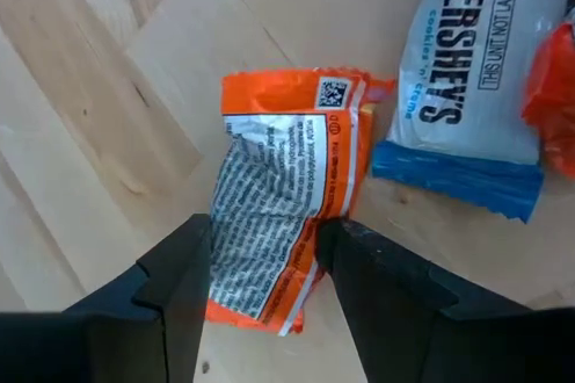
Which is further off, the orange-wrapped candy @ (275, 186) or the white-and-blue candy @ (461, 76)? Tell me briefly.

The orange-wrapped candy, by depth.

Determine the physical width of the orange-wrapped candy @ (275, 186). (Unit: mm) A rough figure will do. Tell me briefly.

roughly 34mm

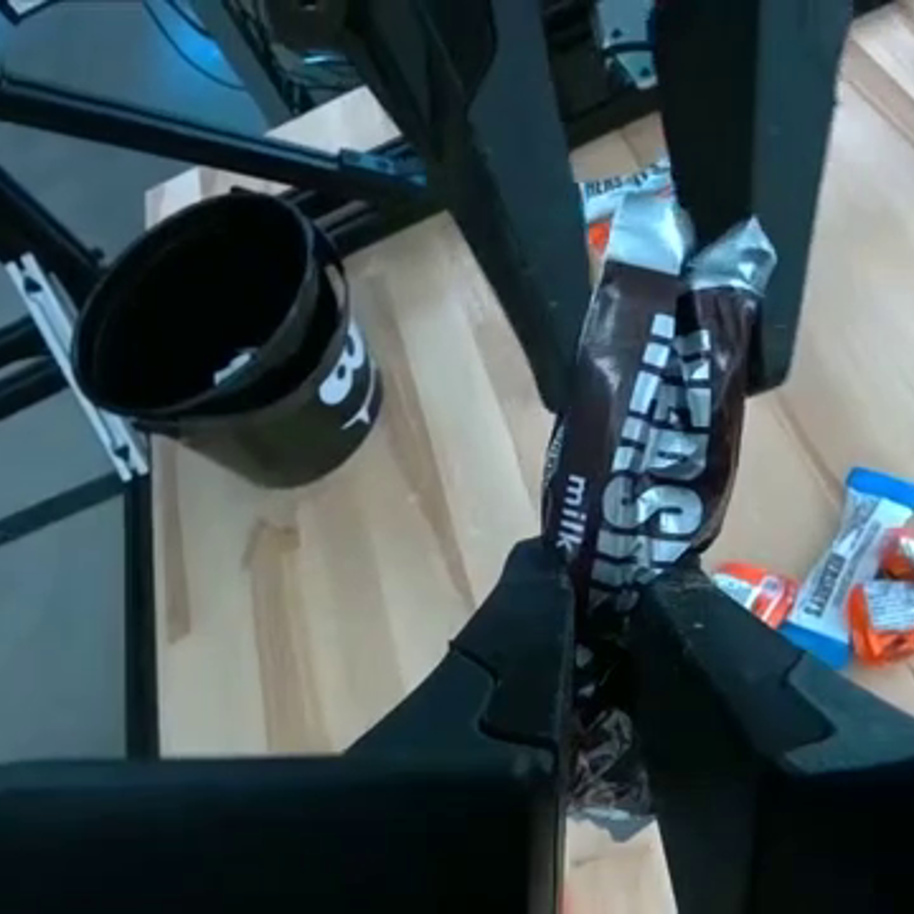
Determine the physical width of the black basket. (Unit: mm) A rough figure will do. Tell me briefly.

roughly 164mm

